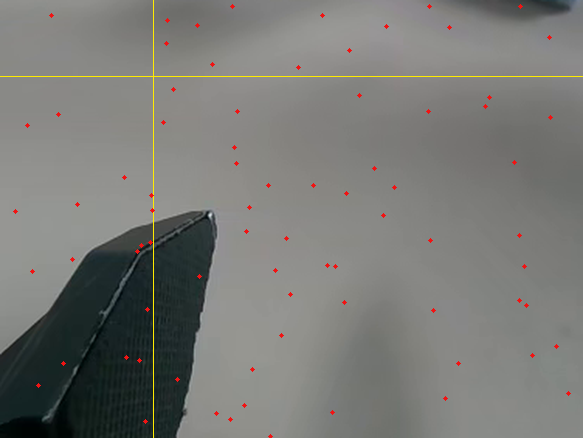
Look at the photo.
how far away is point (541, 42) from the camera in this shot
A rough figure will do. 12 inches.
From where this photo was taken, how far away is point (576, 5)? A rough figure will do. 13 inches.
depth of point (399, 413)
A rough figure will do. 6 inches.
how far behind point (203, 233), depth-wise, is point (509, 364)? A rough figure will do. 2 inches.
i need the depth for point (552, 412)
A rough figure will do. 6 inches.
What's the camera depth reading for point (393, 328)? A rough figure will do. 6 inches.
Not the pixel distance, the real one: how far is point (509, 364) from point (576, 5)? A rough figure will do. 11 inches.
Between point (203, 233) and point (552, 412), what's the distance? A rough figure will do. 4 inches.
